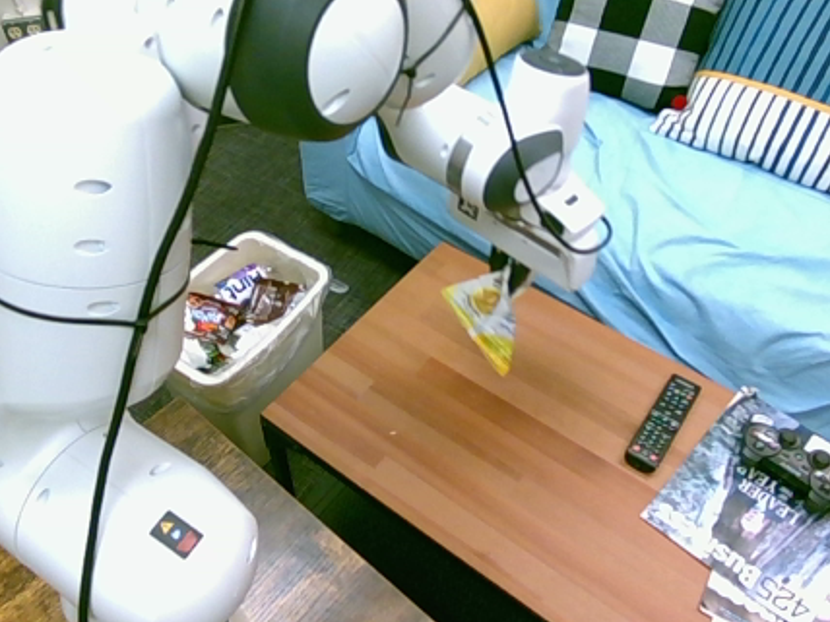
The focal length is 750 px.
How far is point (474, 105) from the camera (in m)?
0.743
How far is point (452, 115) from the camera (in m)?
0.738
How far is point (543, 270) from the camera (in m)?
0.885
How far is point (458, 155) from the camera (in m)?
0.728
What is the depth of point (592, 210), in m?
0.826
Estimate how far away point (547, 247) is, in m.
0.866
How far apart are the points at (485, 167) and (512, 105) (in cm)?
6.9
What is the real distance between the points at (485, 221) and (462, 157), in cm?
20.9
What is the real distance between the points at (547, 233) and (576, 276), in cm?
6.0
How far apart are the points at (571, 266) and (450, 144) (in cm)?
21.6
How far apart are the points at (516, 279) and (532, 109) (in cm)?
27.4
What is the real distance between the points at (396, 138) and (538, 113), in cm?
14.2
